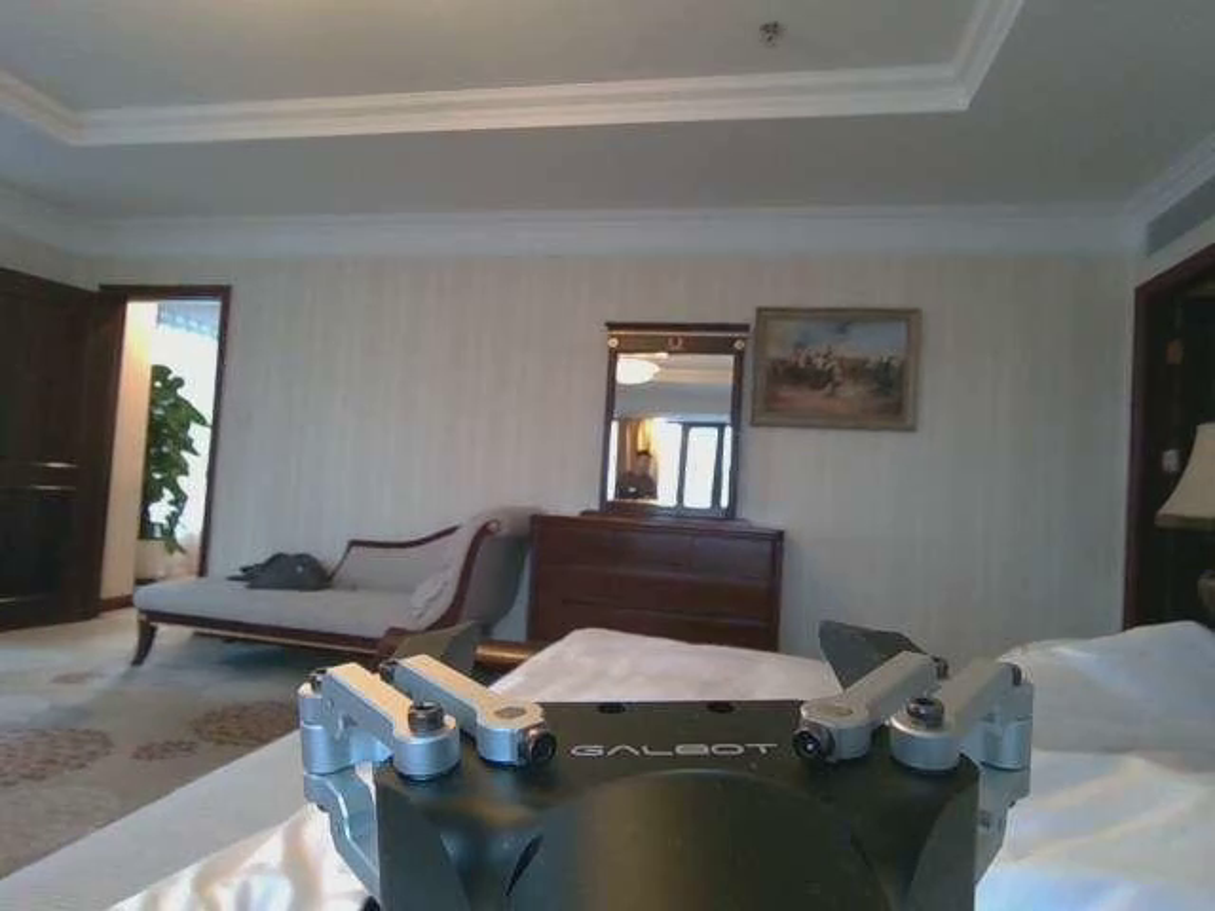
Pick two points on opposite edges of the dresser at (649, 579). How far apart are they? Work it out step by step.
Actual size ≈ 109.2 cm
Endpoints: (532, 575), (779, 584)
Size in the image = sqrt((779 - 532)^2 + (584 - 575)^2) = 247 px
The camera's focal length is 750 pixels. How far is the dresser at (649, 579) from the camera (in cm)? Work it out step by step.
Depth = focal length * actual size / size in the image = 750 * 109.2 / 247 = 331.6 cm
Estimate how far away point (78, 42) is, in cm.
275.4
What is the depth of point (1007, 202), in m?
3.424
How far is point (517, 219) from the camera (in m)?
3.941
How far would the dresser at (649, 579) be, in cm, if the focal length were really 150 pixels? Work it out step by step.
Depth = focal length * actual size / size in the image = 150 * 109.2 / 247 = 66.3 cm
